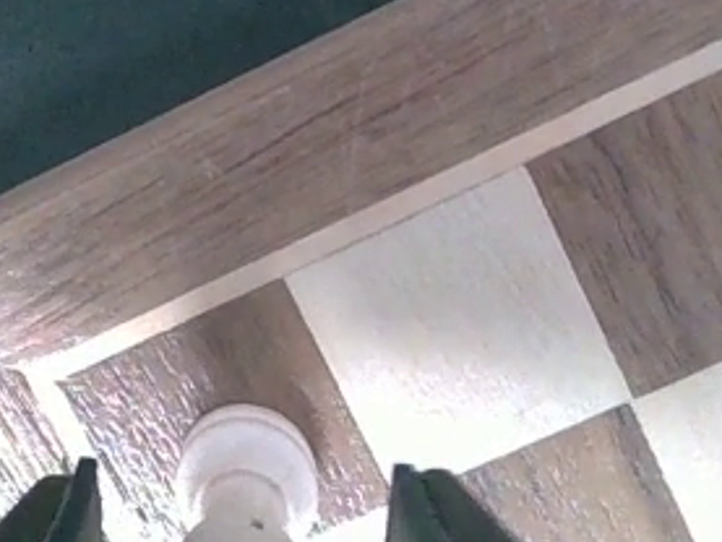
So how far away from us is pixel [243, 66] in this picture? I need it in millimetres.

approx. 133mm

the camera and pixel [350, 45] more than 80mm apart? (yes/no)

yes

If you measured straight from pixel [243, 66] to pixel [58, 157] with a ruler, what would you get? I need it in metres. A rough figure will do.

approx. 0.03m

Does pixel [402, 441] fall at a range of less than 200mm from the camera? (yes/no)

yes

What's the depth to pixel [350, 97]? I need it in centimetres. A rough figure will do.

approx. 11cm

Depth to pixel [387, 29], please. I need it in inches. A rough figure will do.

approx. 4in

